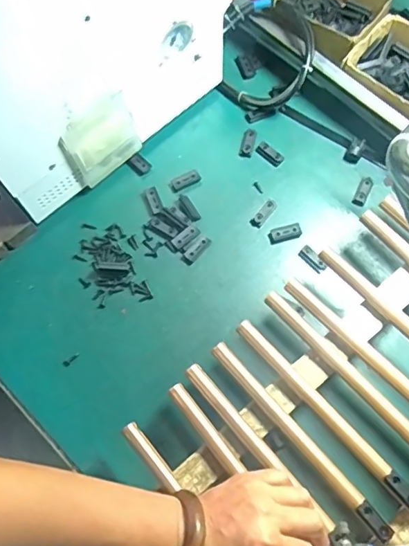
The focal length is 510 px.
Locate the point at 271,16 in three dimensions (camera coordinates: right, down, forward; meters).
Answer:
(0.084, -0.322, 0.655)

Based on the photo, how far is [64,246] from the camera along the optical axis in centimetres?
61.7

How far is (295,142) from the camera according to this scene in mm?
649

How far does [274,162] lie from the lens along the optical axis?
645 millimetres

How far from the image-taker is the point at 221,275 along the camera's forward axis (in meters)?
0.60

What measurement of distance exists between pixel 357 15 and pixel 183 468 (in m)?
0.61

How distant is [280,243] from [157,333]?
7.06 inches

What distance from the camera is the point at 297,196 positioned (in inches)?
24.64

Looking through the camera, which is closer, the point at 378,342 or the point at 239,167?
the point at 378,342

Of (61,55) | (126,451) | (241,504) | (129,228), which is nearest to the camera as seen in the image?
(241,504)

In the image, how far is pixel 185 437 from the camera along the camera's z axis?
537 mm

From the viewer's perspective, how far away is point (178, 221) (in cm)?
61.2

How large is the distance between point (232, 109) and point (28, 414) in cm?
44.8

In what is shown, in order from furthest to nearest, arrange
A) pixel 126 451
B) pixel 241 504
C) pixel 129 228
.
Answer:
pixel 129 228 → pixel 126 451 → pixel 241 504

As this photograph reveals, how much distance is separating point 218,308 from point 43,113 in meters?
0.27

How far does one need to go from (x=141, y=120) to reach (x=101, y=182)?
93 millimetres

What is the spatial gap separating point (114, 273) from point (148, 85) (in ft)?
0.69

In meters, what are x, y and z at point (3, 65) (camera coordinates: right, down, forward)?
(-0.159, -0.164, 0.408)

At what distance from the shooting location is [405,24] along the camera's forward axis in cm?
64.7

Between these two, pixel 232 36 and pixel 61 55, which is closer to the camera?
pixel 61 55

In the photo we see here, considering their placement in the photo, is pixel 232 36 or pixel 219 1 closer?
pixel 219 1

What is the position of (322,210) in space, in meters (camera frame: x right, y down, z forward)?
(0.142, -0.074, 0.615)

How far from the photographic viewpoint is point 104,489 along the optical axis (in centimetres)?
39.9
